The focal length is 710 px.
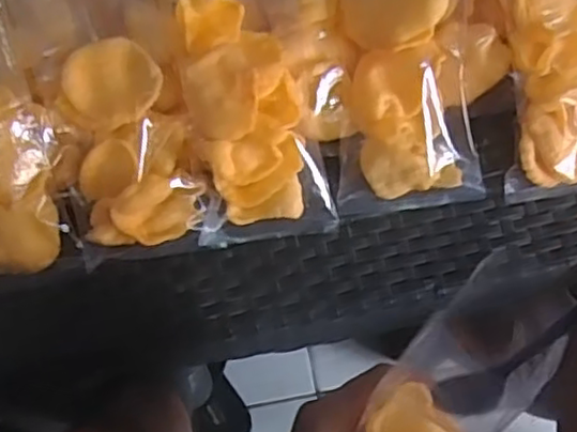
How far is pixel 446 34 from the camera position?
466 mm

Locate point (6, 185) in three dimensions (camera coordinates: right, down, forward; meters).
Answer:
(-0.172, -0.017, 0.443)

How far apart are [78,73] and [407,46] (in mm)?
211

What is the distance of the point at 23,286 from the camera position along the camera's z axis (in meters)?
0.47

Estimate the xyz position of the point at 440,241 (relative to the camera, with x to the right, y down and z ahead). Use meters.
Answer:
(0.102, 0.018, 0.475)

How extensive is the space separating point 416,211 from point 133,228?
0.19m

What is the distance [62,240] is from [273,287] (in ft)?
0.46

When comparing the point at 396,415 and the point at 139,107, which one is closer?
the point at 396,415

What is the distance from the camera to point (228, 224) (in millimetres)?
475

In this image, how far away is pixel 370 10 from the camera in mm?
480

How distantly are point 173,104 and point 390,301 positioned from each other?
7.78 inches

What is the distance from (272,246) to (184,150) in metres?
0.09

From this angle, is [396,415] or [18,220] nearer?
[396,415]

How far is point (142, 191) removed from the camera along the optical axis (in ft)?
1.49

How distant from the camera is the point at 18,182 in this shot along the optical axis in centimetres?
44.6

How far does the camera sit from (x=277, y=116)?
458 millimetres

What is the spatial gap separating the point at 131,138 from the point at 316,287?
154 millimetres

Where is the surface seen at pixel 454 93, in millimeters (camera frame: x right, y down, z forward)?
(108, -78, 473)

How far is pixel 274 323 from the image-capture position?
1.651ft

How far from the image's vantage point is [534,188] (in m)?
0.48

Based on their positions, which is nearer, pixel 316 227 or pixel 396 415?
pixel 396 415
